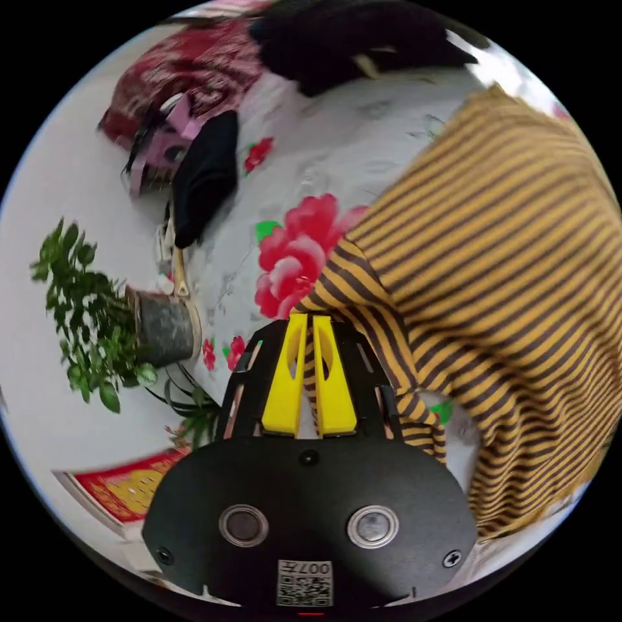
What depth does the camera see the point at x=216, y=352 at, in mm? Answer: 451 mm
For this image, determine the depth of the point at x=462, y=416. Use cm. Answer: 14.4 cm
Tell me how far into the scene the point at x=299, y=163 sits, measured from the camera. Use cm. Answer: 23.5 cm
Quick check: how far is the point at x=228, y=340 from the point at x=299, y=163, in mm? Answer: 392 mm
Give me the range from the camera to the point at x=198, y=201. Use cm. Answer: 33.0 cm
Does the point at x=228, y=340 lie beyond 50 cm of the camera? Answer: no
